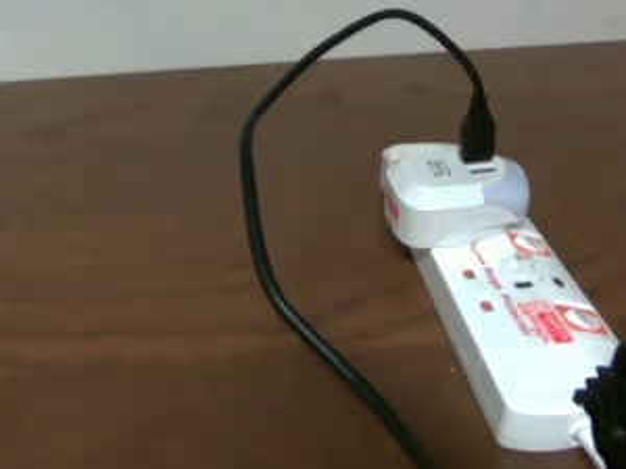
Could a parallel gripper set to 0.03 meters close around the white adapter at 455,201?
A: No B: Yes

A: No

